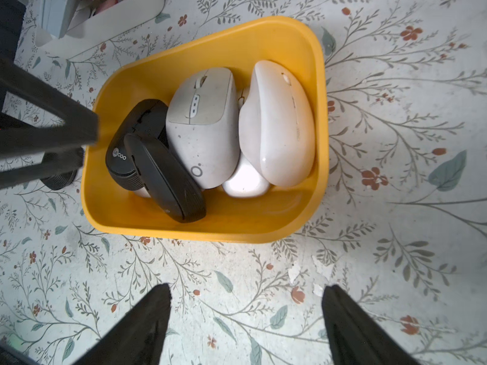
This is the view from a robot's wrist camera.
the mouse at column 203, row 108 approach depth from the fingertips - 4.8 in
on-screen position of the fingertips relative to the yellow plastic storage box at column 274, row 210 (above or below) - below
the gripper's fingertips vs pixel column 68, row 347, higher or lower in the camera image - higher
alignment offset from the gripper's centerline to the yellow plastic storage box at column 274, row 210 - right by 1.0 in and down by 1.1 in
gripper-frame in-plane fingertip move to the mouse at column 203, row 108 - left by 1.6 in and up by 2.3 in
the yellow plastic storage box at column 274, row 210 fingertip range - 4.3 in
